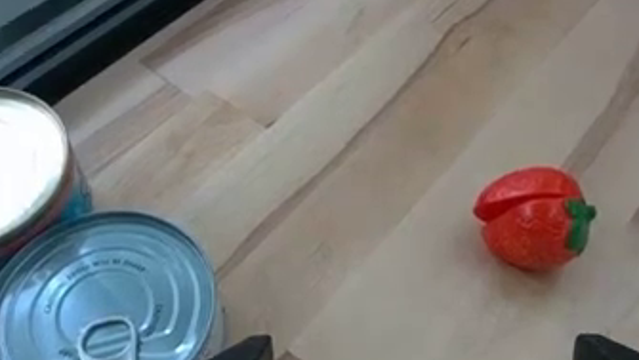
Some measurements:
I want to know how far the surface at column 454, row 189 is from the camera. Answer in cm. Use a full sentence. From the viewpoint of this photo, the surface at column 454, row 189 is 30.5 cm away.
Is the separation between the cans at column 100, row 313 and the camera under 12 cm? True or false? False
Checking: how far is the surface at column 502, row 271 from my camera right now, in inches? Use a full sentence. The distance between the lens and the surface at column 502, row 271 is 10.9 in.
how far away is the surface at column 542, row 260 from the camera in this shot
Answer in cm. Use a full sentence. Relative to the camera, the surface at column 542, row 260 sits at a depth of 25.6 cm.
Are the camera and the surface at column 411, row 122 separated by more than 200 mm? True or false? True
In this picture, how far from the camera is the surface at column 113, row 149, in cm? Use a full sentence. From the viewpoint of this photo, the surface at column 113, row 149 is 32.3 cm away.
